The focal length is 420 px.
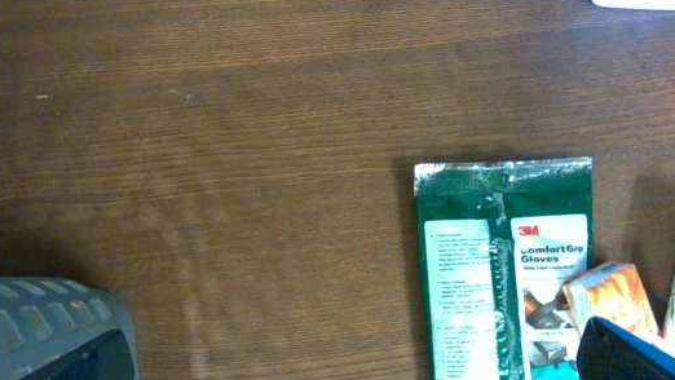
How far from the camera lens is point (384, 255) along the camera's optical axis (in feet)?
1.117

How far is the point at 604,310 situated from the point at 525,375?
75mm

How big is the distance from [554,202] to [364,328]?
0.594 feet

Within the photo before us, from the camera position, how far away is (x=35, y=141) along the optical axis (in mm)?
363

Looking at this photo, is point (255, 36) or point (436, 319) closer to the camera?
point (436, 319)

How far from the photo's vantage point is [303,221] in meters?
0.346

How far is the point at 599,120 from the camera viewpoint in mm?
346

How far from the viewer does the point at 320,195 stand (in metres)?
0.348

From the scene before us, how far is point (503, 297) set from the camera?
1.043ft

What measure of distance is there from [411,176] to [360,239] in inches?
2.66

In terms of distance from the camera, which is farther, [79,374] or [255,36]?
[255,36]

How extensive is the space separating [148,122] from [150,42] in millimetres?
71

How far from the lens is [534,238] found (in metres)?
0.323

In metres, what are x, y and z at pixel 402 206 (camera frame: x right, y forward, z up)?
(0.054, 0.345, -0.013)

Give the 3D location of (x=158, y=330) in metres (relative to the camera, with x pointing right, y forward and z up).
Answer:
(-0.146, 0.340, -0.115)

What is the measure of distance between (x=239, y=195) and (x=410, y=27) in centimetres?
20.3

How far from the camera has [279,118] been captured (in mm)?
357

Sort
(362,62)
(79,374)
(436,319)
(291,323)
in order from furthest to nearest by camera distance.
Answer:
1. (362,62)
2. (291,323)
3. (436,319)
4. (79,374)

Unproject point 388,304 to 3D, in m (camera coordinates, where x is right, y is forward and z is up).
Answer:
(0.041, 0.336, -0.093)

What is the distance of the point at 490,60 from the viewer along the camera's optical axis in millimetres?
355

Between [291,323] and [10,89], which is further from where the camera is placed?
[10,89]

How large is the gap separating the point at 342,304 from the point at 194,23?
270 mm

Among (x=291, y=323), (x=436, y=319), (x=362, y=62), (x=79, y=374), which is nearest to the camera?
(x=79, y=374)
